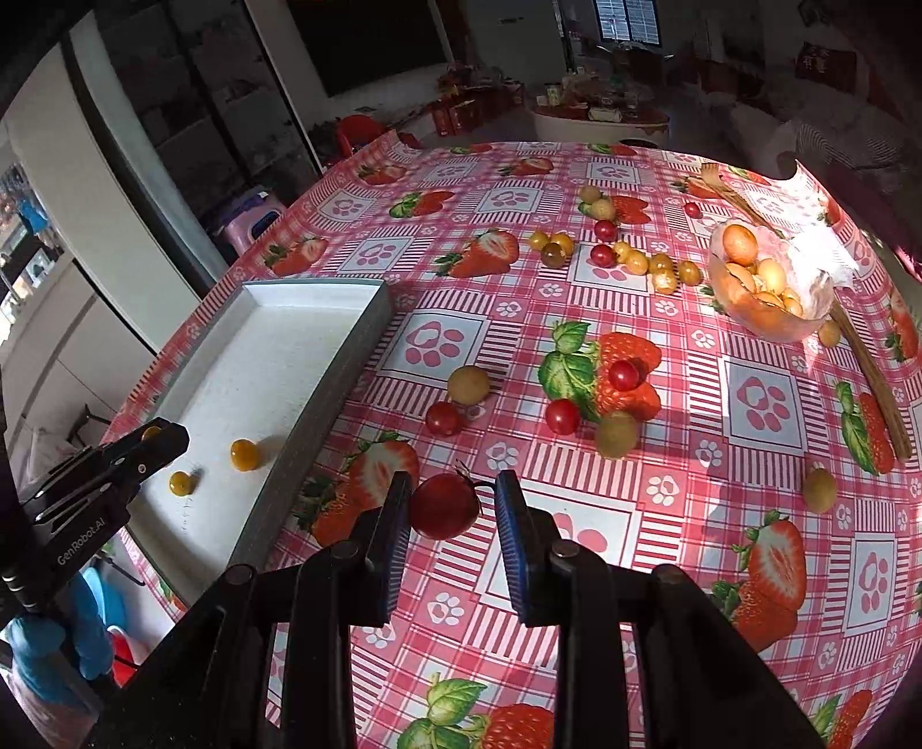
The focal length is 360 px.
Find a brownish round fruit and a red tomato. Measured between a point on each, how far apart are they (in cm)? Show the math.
Brownish round fruit: at (690, 274), depth ≈ 23.7 cm
Red tomato: at (562, 414), depth ≈ 19.5 cm
Difference in the image plane ≈ 17.8 cm
Depth difference = 23.7 - 19.5 = 4.2 cm
Straight-line distance = sqrt(difference in the image plane^2 + depth difference^2) = sqrt(17.8^2 + 4.2^2) = 18.3 cm
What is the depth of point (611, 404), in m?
0.208
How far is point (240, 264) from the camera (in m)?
0.367
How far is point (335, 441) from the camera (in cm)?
24.2
